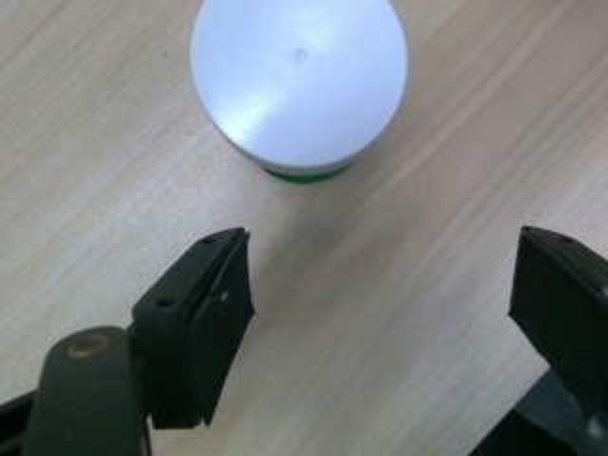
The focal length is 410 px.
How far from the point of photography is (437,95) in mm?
131

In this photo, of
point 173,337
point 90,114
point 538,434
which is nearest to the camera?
point 173,337

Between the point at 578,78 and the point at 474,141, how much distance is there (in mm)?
43

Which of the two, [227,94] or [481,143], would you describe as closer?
[227,94]

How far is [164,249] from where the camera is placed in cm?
13.2

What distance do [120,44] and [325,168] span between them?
88mm

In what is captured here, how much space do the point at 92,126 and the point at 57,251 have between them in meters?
0.039

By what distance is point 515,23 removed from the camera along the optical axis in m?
0.130

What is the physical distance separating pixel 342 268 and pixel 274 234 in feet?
0.081

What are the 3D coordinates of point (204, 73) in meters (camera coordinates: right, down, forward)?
(-0.018, -0.028, 0.077)

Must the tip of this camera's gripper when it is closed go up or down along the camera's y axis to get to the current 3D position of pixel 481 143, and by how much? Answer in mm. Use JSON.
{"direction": "up", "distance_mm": 36}

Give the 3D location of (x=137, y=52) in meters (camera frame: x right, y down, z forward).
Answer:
(-0.050, -0.053, 0.129)

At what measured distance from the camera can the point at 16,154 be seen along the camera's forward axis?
0.130m

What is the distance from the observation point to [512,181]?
133mm

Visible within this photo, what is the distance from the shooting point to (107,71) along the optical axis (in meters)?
0.129

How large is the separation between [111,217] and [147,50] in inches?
2.05

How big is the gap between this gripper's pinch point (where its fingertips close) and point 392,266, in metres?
0.024

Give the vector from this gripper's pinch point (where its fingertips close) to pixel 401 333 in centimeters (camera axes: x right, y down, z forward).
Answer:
(1.3, 2.8, 2.3)

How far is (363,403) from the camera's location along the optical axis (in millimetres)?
136

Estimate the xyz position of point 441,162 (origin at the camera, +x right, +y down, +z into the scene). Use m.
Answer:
(0.046, -0.022, 0.132)

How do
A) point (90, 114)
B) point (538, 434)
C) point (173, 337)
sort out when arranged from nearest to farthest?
point (173, 337) → point (90, 114) → point (538, 434)

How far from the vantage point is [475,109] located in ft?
0.432

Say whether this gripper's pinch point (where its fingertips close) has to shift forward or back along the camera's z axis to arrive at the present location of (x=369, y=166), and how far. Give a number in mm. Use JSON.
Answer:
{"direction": "forward", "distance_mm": 20}

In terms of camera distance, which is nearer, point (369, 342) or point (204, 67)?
point (204, 67)

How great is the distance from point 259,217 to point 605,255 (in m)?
0.120

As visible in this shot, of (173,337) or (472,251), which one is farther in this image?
(472,251)

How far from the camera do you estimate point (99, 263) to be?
0.132m
